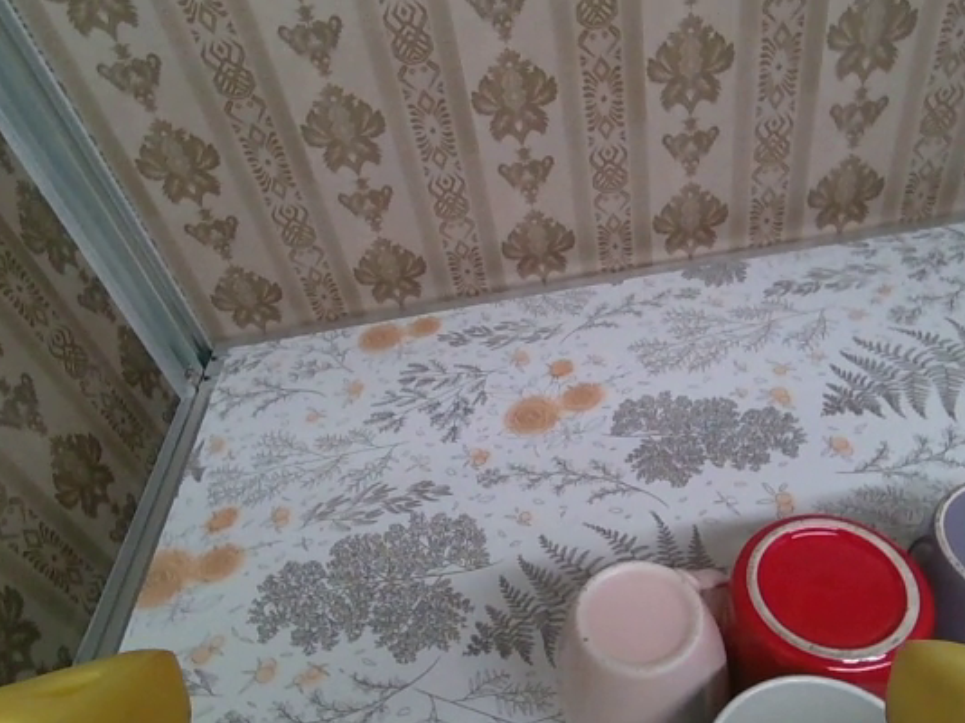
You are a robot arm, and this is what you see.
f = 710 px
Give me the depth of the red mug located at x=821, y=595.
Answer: Roughly 30.1 cm from the viewpoint.
